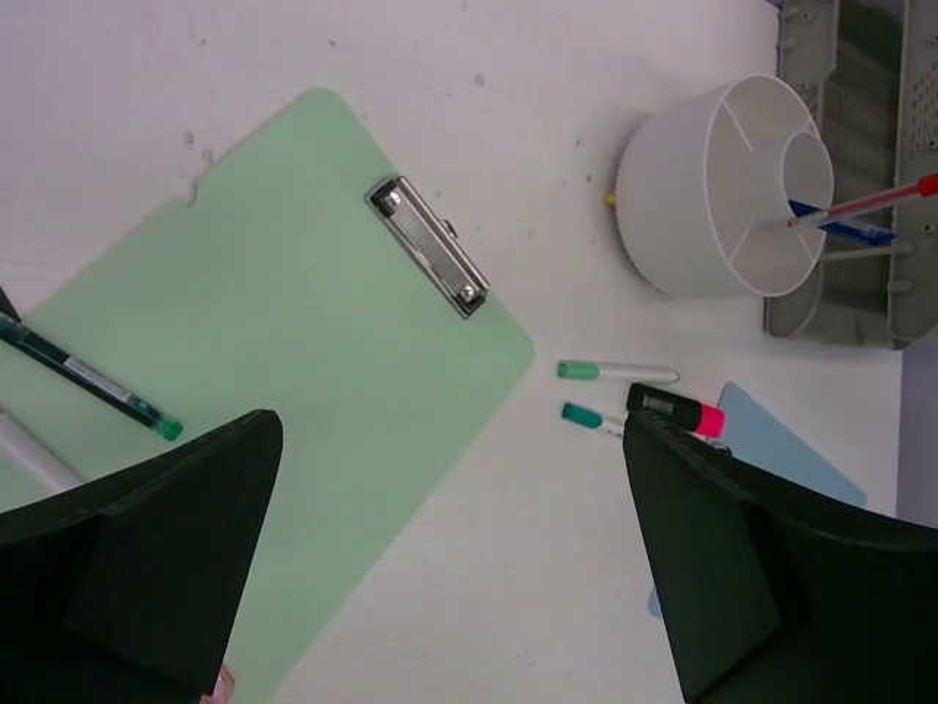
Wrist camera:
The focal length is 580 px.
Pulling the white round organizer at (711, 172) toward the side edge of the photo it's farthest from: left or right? Left
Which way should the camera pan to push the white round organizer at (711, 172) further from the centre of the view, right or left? Left
